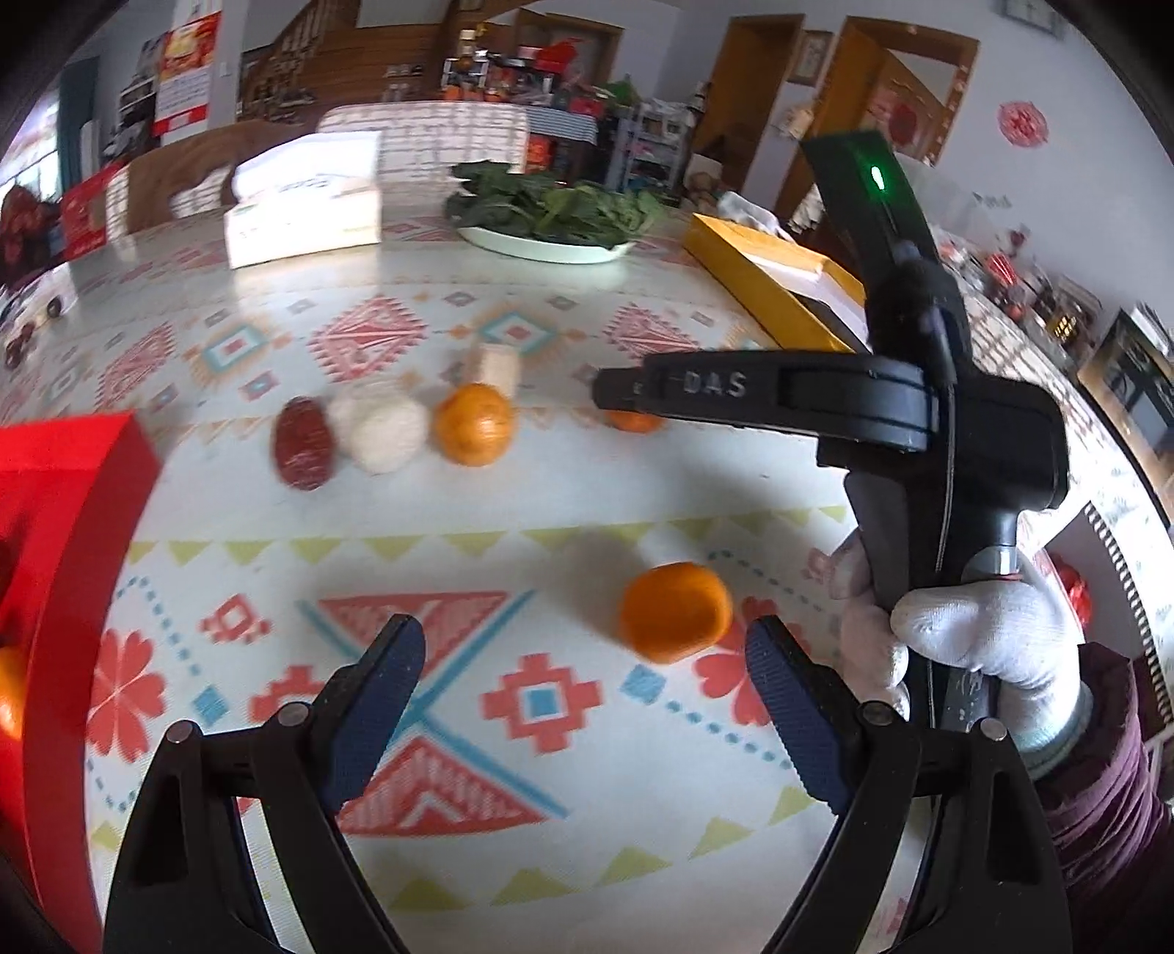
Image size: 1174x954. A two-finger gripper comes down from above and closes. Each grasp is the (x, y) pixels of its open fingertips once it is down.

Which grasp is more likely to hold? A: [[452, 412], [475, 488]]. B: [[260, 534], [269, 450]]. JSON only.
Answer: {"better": "A", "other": "finger_hits_object"}

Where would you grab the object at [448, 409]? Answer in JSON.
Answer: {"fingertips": [[392, 516], [434, 398]]}

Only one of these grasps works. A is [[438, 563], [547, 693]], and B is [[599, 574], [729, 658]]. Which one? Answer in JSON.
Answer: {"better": "B", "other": "misses"}

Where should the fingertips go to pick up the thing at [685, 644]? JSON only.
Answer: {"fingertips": [[578, 626], [726, 638]]}

